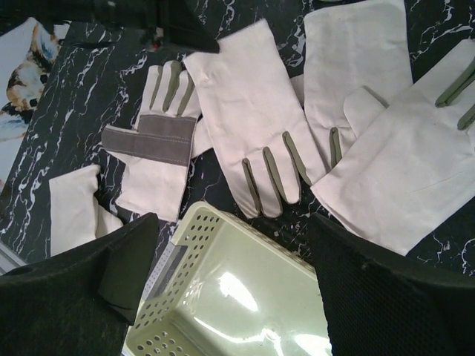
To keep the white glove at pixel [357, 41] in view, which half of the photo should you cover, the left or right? left
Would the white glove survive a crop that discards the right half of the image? no
